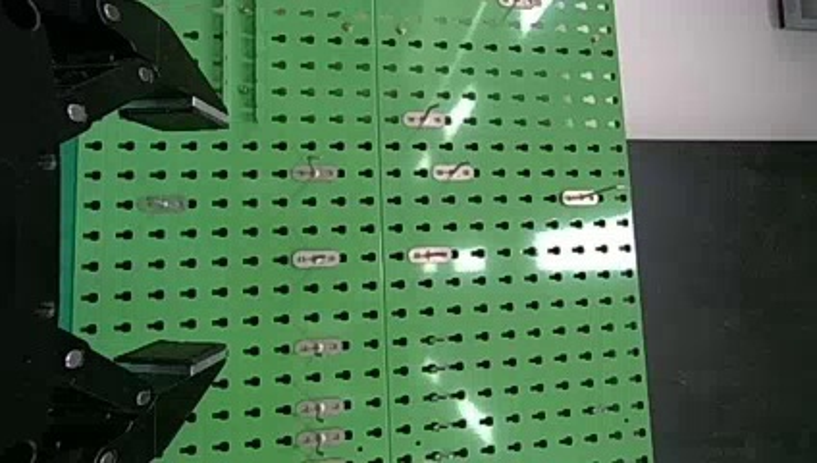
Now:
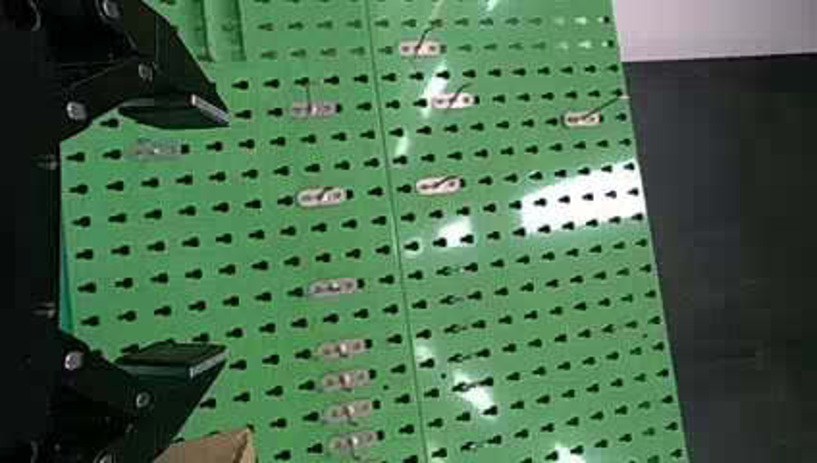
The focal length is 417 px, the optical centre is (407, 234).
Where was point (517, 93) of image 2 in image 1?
[518, 168]
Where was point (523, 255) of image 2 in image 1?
[509, 327]
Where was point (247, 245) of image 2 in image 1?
[242, 304]
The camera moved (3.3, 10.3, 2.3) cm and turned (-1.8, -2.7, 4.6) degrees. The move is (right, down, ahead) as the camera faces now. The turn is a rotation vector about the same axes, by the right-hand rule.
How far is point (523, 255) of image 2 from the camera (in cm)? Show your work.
In image 1: (509, 327)
Lens distortion: small
Without the rotation = (509, 327) rotated by (1.8, 2.7, -4.6) degrees = (536, 305)
Disparity in y = 305 - 255 = 50 px
Pixels from centre = 305 - 234 = 71 px
Depth = (focal length * move down - pixels from centre * move ahead) / disparity = (417 * 10.3 - 71 * 2.3) / 50 = (4295.1 - 163.3) / 50 = 4131.8 / 50 = 82.6 cm
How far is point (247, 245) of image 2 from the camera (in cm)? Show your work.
In image 1: (242, 304)
Lens distortion: small
Without the rotation = (242, 304) rotated by (1.8, 2.7, -4.6) degrees = (271, 301)
Disparity in y = 301 - 245 = 56 px
Pixels from centre = 301 - 234 = 67 px
Depth = (focal length * move down - pixels from centre * move ahead) / disparity = (417 * 10.3 - 67 * 2.3) / 56 = (4295.1 - 154.1) / 56 = 4141 / 56 = 73.9 cm
